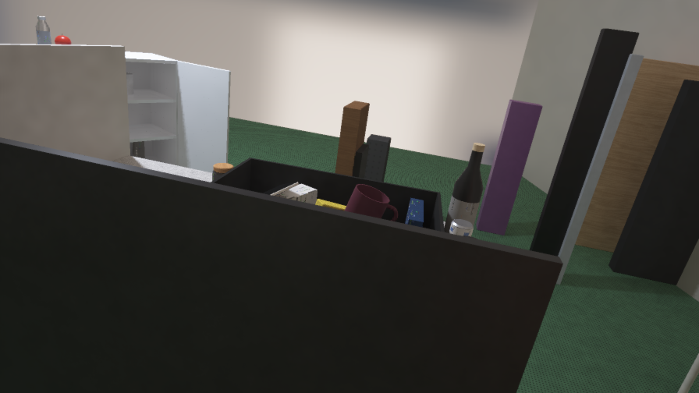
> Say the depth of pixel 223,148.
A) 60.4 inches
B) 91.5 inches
B) 91.5 inches
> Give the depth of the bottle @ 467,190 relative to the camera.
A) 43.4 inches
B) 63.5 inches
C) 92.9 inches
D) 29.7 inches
A) 43.4 inches
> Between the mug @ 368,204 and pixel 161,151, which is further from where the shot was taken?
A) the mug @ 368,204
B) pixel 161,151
B) pixel 161,151
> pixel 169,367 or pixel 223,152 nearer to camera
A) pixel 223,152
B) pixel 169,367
B) pixel 169,367
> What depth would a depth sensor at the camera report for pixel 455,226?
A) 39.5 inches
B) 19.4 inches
A) 39.5 inches
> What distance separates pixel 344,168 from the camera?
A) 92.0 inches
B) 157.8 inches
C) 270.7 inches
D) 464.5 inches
A) 92.0 inches
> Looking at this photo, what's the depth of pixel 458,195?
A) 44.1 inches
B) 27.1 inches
A) 44.1 inches
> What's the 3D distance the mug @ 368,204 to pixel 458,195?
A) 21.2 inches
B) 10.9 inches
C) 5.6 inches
B) 10.9 inches
